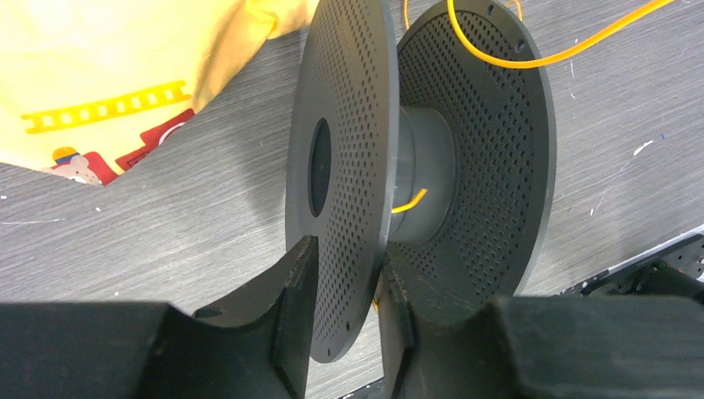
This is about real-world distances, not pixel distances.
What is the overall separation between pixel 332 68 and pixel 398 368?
129mm

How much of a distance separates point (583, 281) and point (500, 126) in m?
0.402

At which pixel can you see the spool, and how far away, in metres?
(348,121), 0.143 metres

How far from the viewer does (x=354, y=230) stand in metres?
0.132

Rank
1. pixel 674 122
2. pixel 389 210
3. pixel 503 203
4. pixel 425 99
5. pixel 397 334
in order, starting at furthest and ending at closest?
pixel 674 122 → pixel 425 99 → pixel 503 203 → pixel 389 210 → pixel 397 334

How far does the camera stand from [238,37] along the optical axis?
244 mm

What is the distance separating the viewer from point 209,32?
0.224 meters

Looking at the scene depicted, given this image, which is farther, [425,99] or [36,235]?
[36,235]

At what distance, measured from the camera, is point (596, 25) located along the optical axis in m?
0.342

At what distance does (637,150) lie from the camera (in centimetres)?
41.2

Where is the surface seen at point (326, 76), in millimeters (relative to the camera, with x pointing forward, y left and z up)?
(172, 12, 58)

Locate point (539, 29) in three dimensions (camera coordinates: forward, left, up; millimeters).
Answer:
(326, -167, 152)

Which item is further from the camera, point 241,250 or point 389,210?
point 241,250

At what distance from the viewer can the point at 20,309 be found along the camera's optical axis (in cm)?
3.4

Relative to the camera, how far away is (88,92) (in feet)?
0.725

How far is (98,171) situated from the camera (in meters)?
0.228

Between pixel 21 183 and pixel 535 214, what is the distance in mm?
319

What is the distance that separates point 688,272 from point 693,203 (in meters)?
0.102
